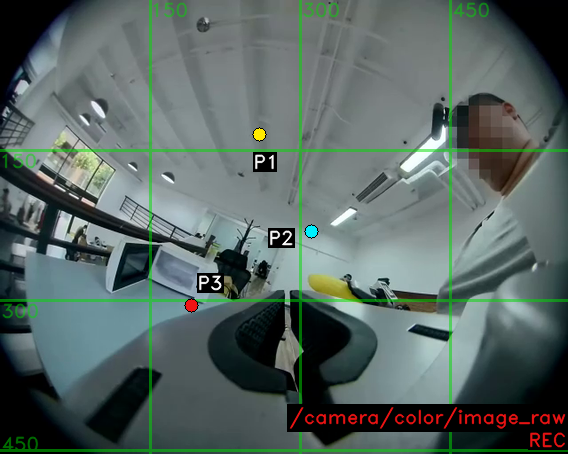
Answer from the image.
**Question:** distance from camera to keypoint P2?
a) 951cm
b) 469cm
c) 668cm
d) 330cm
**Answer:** b

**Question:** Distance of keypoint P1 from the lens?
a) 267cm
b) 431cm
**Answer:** a

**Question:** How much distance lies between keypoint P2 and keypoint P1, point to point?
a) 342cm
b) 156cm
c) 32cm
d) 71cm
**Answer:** a

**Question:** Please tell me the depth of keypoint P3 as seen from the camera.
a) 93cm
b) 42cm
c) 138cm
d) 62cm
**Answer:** d

